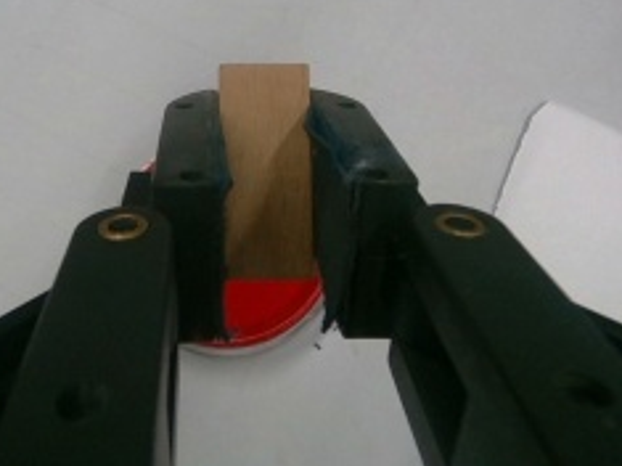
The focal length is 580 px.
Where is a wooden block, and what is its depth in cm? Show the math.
Position in the image: (263, 91)
Edge pixels: (263, 63), (269, 275)
Size in the image = √((269 - 263)² + (275 - 63)²) = 212 px
True size ≈ 3.7 cm
Depth = focal length · true size / size in the image = 580 · 3.7 / 212 = 10.1 cm
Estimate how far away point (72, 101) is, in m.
0.235
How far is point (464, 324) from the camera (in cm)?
6.2
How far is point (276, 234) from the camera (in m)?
0.100
